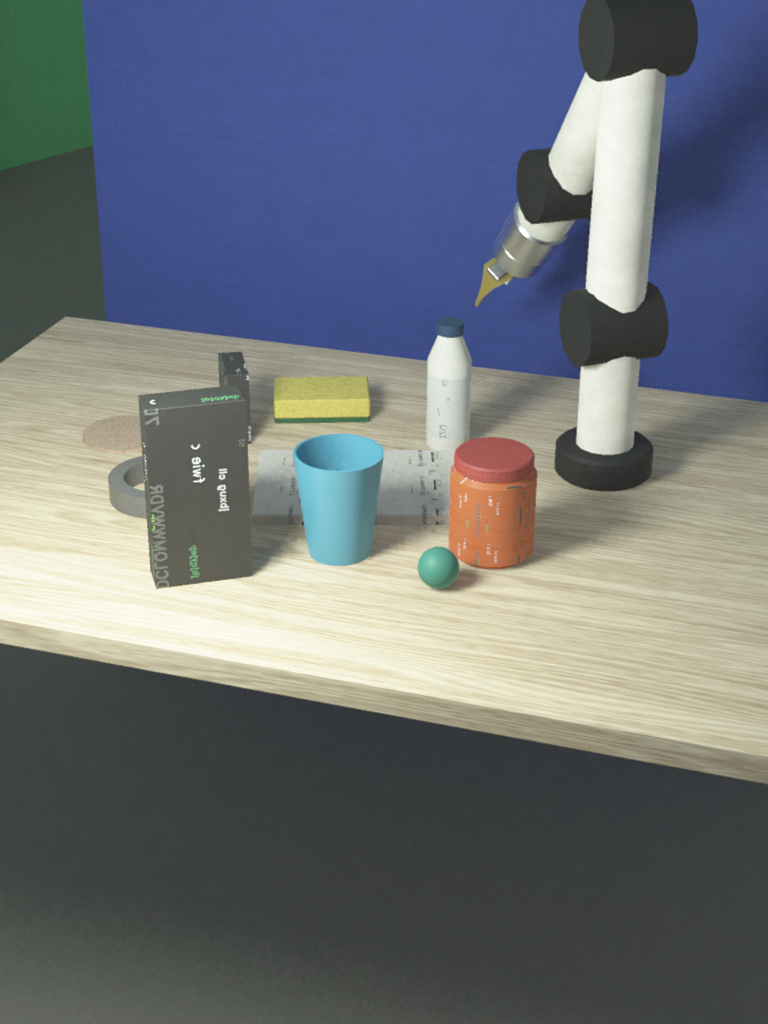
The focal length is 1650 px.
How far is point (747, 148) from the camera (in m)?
1.989
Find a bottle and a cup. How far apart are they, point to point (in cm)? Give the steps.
Bottle: at (448, 387), depth ≈ 181.4 cm
Cup: at (338, 495), depth ≈ 156.6 cm
Difference across the image ≈ 16.6 cm
Depth difference = 181.4 - 156.6 = 24.8 cm
Straight-line distance = sqrt(difference across the image^2 + depth difference^2) = sqrt(16.6^2 + 24.8^2) = 29.8 cm
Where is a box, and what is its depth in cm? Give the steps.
Position in the image: (196, 485)
Opposite edges: (191, 389), (204, 582)
Apparent size = sqrt((204 - 191)^2 + (582 - 389)^2) = 193 px
Real size ≈ 18.9 cm
Depth = focal length * real size / apparent size = 1650 * 18.9 / 193 = 161.6 cm
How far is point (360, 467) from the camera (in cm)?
163.2
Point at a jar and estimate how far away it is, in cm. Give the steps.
Position in the image: (492, 503)
Opposite edges: (490, 568), (494, 437)
Apparent size = sqrt((494 - 490)^2 + (568 - 437)^2) = 131 px
Real size ≈ 12.8 cm
Depth = focal length * real size / apparent size = 1650 * 12.8 / 131 = 161.2 cm
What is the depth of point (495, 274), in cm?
193.9
